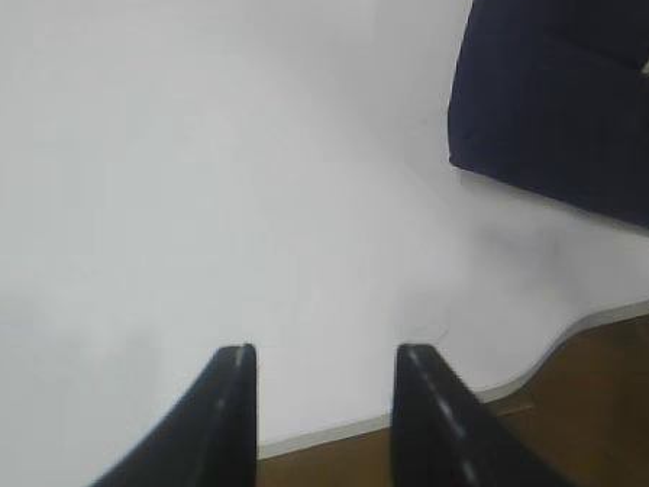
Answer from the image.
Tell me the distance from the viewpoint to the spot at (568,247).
14.7 in
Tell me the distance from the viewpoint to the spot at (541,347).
13.6 in
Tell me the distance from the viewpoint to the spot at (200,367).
13.7 in
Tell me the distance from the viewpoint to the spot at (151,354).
13.9 in
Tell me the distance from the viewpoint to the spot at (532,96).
14.4 in
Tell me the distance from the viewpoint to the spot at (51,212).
16.1 in
